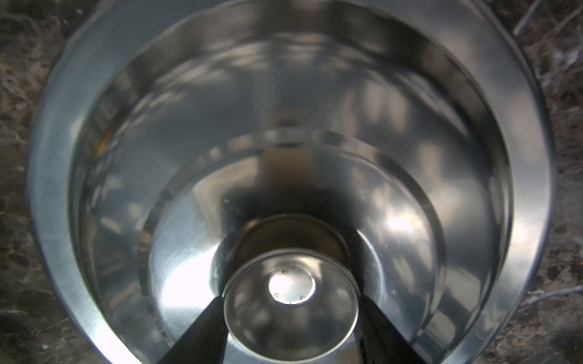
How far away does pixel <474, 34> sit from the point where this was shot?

8.0 cm

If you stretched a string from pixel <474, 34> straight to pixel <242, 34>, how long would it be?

9.1 cm

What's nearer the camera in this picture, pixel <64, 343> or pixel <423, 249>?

pixel <423, 249>

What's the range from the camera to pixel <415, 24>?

7.8 cm

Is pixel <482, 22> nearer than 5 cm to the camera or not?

no

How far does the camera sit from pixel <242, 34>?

7.9 cm

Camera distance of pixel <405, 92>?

8.4 cm

